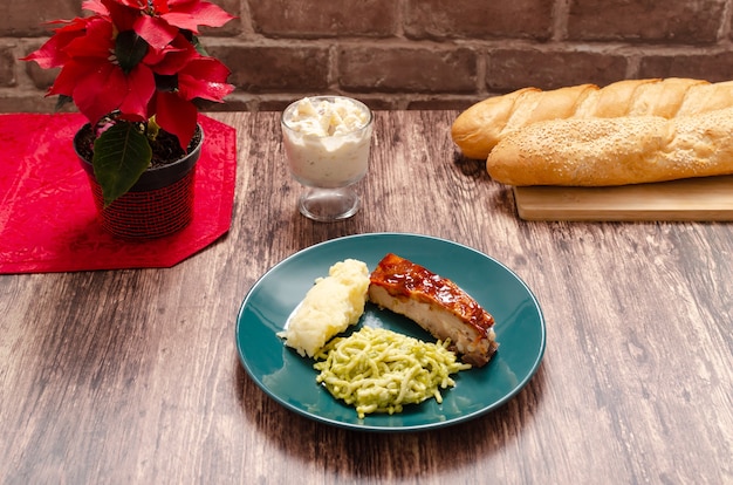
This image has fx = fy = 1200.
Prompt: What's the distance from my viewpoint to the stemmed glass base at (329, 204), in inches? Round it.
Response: 49

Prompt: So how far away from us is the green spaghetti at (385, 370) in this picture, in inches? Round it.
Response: 39

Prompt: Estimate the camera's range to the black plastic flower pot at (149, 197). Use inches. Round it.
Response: 45

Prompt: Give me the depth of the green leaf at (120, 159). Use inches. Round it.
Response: 42

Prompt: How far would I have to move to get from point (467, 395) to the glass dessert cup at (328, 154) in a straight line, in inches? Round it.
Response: 12

